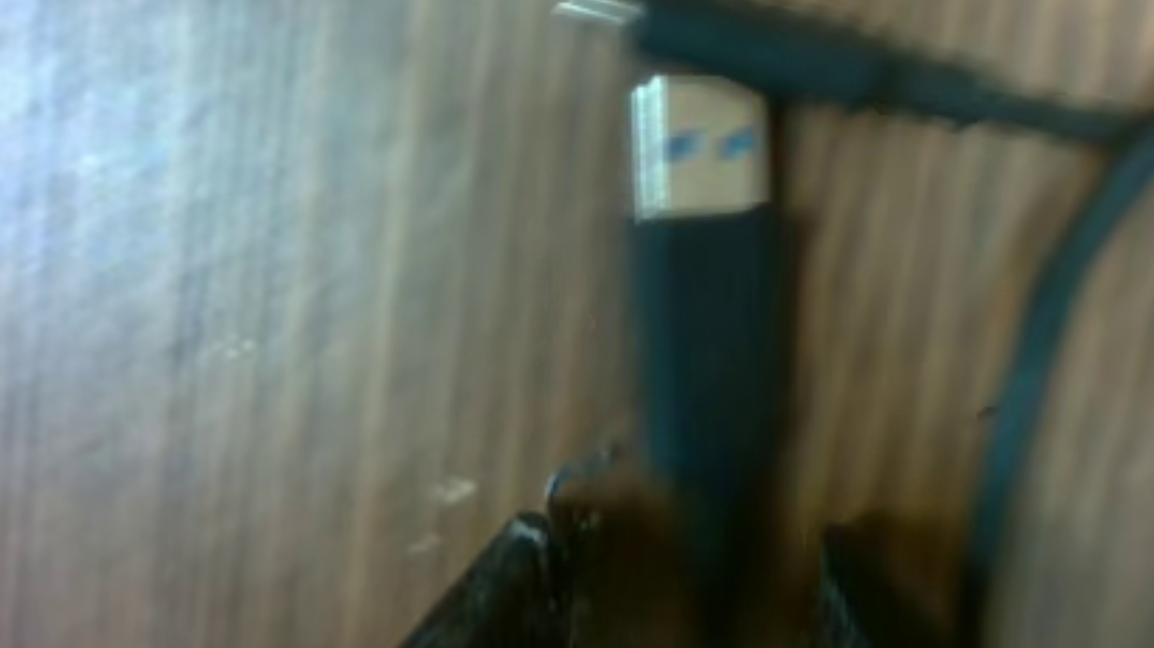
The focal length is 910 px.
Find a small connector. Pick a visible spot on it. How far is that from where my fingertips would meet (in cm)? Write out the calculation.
Where the fingertips would meet: at (697, 568), depth ≈ 9.5 cm
Small connector: at (697, 113), depth ≈ 9.2 cm
Forward = object depth − fingertip depth = 9.2 − 9.5 = -0.3 cm
Right of the fingertips ≈ 0.0 cm
Down from the fingertips ≈ -4.7 cm
Distance = √(forward² + right² + down²) = √((-0.3)² + 0.0² + (-4.7)²) = 4.7 cm
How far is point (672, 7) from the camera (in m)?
0.093
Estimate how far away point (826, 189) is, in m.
0.097
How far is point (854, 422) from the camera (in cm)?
9.9
